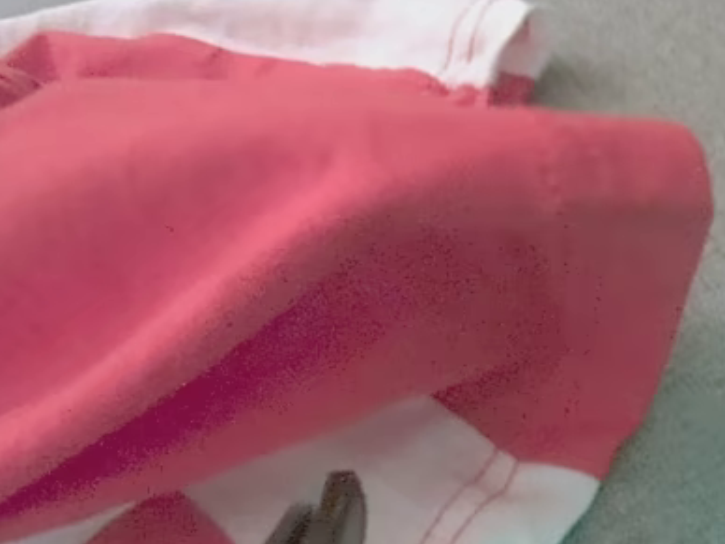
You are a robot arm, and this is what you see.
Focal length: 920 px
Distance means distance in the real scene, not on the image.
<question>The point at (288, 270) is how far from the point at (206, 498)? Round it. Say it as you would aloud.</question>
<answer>Two inches</answer>
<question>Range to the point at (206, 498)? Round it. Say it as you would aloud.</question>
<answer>Six inches</answer>
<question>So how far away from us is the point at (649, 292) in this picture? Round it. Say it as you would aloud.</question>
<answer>Five inches</answer>
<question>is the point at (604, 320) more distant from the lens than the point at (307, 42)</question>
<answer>No</answer>
